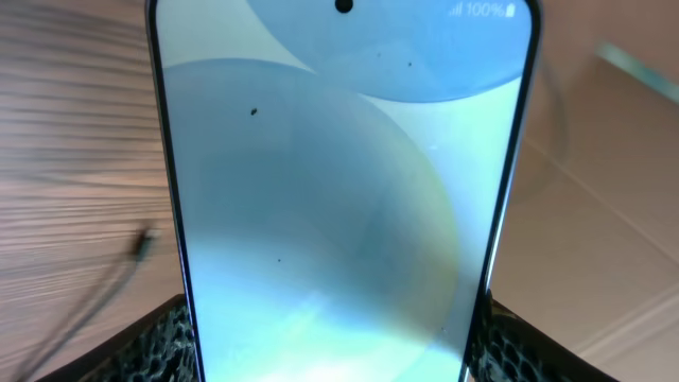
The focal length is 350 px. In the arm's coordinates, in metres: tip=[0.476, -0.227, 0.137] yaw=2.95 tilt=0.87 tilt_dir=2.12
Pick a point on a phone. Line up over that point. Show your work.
Phone: pixel (343, 102)
Where the gripper would land: (337, 313)
Error right in the picture ≈ 0.021 m
Error up in the picture ≈ 0.049 m
Picture right, in the arm's axes = (cos(yaw), sin(yaw)) = (cos(2.95), sin(2.95)) = (-0.982, 0.190)
Picture up, in the arm's axes = (-sin(yaw), cos(yaw)) = (-0.190, -0.982)
Move = error right × picture right + error up × picture up = 0.021 × (-0.982, 0.190) + 0.049 × (-0.190, -0.982) = (-0.030, -0.044) m
Target = tip + move = (0.476, -0.227) + (-0.030, -0.044) = (0.446, -0.271) m
Distance to move = √((-0.030)² + (-0.044)²) = 0.053 m
Lined up before the move (within 0.02 m)? 0.053 ≥ 0.02, so no
